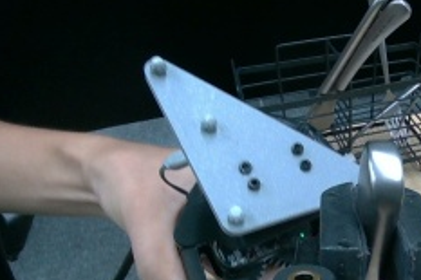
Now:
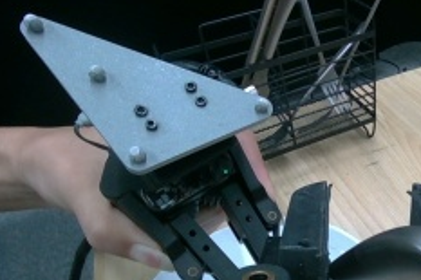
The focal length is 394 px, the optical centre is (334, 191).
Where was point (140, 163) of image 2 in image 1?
[237, 224]
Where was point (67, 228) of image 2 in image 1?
hidden
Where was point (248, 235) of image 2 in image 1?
out of view
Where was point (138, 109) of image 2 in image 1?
[243, 165]
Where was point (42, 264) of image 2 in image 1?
[82, 225]
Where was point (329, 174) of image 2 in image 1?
hidden
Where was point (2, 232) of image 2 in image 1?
hidden
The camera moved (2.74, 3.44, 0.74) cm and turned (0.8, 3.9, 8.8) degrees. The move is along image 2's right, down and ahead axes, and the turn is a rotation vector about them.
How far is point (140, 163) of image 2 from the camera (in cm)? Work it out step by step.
Same point in image 1: (237, 224)
Lens distortion: small
With the camera's turn undone = (237, 224) rotated by (-0.8, -3.9, -8.8) degrees = (215, 247)
Parallax in y = 247 - 163 = 84 px
Pixels from centre = 247 - 191 = 56 px
Depth = (focal length * move down - pixels from centre * move ahead) / parallax = (394 * 3.44 - 56 * 0.74) / 84 = (1355.36 - 41.44) / 84 = 1313.92 / 84 = 15.6 cm
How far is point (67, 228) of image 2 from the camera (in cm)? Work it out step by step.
Same point in image 1: hidden, so can't triangulate
Depth by eye: about 133.6 cm
